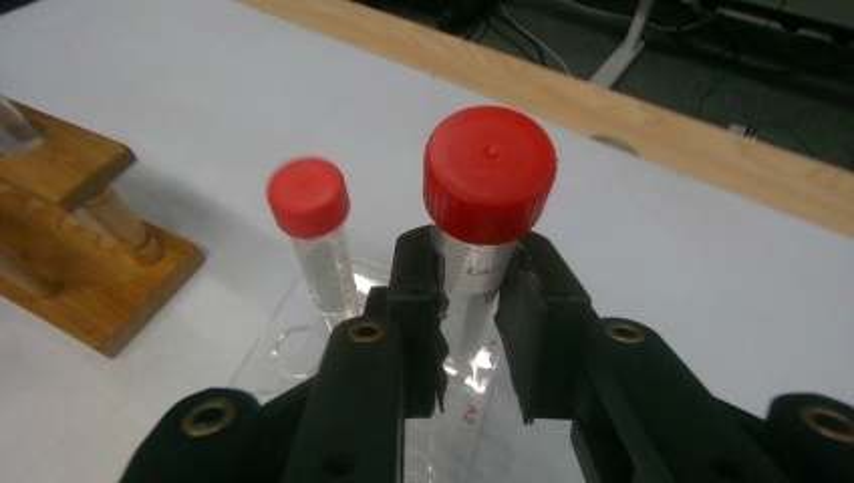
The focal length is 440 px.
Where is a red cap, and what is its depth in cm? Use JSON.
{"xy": [490, 162], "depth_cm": 5.5}
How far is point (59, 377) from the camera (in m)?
0.211
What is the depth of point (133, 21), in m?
0.413
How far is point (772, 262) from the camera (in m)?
0.253
